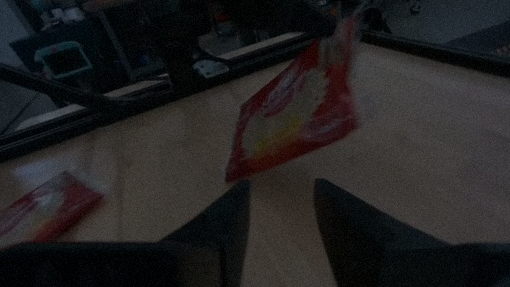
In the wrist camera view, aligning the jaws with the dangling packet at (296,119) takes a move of 0.8 in to the right and 0.2 in up.
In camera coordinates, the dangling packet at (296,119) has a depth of 7.6 in.
